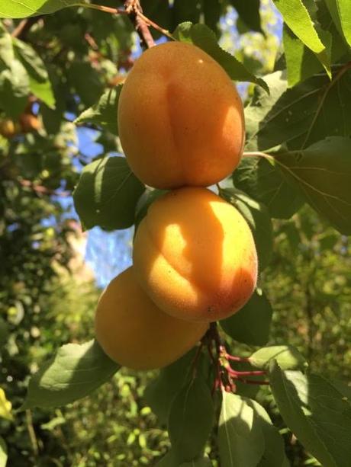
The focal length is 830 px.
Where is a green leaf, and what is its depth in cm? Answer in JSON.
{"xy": [69, 375], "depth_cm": 36.7}
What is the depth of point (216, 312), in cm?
29.2
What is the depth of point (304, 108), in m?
0.391
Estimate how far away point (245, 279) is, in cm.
29.4
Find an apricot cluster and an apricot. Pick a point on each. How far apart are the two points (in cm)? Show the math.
Apricot cluster: pixel (182, 218), depth ~ 29.2 cm
Apricot: pixel (179, 118), depth ~ 28.8 cm
Gap across the image ~ 3.5 cm
Depth gap = 29.2 - 28.8 = 0.4 cm
Total distance = sqrt(gap across the image**2 + depth gap**2) = sqrt(3.5**2 + 0.4**2) = 3.5 cm
